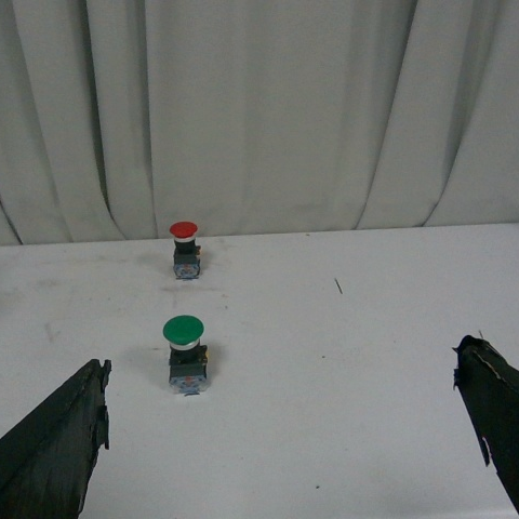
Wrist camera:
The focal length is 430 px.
What's the spacing between the jaw tips and the green button @ (185, 350)?
Answer:
12.5 inches.
